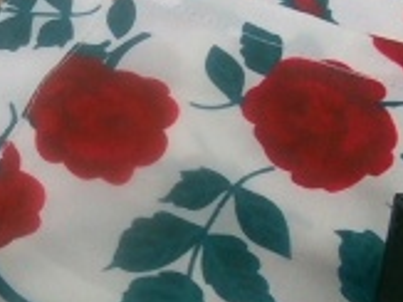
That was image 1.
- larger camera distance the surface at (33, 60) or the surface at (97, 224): The surface at (33, 60).
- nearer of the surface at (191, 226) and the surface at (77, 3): The surface at (191, 226).
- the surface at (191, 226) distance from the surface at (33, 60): 6.0 cm.
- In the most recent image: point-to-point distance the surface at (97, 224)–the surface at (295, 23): 7.1 cm.
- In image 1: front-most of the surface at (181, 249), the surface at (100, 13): The surface at (181, 249).
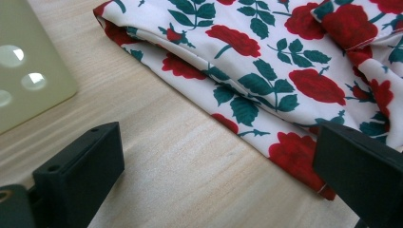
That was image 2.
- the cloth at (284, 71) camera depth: 12.9 cm.
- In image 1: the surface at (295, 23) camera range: 13.3 cm.
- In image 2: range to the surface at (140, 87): 12.2 cm.
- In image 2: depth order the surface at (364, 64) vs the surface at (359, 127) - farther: The surface at (364, 64).
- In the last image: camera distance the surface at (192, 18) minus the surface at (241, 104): 2.1 cm.
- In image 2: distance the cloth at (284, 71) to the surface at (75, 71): 12.9 cm.
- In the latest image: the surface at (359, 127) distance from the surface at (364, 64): 5.0 cm.
